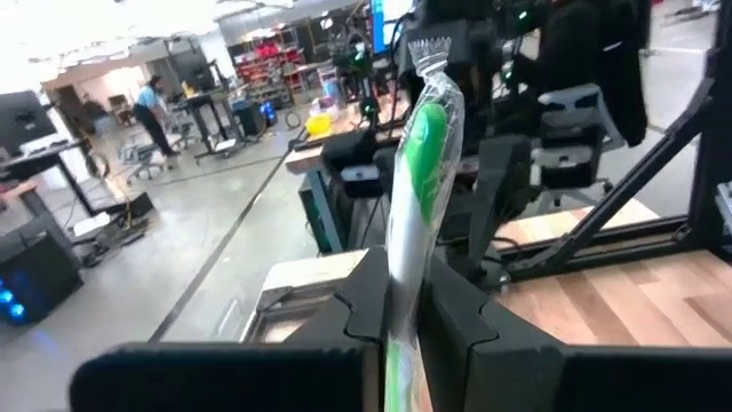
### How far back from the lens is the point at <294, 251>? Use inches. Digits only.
103.0

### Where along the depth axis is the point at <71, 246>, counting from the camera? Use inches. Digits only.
121.7

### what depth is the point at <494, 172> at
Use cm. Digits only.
23.1

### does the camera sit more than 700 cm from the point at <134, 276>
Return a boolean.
false

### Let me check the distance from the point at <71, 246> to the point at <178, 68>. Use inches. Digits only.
111.6

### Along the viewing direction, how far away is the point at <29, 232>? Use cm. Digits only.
280.5

